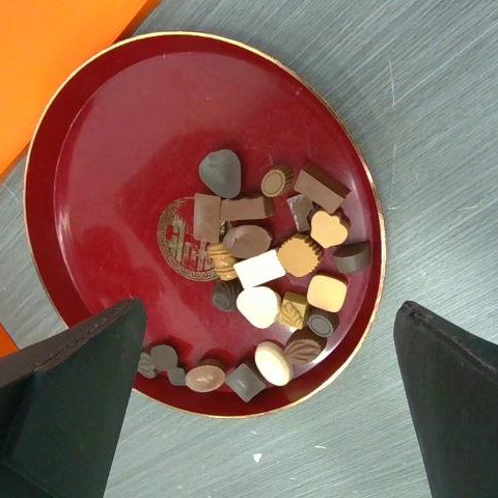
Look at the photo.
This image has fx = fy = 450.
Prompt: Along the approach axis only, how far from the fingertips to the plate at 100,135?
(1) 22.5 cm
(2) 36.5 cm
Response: (1)

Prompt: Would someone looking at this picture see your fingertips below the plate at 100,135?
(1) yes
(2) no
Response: (1)

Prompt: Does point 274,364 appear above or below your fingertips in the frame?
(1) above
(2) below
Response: (2)

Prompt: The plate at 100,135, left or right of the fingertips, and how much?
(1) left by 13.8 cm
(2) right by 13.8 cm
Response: (1)

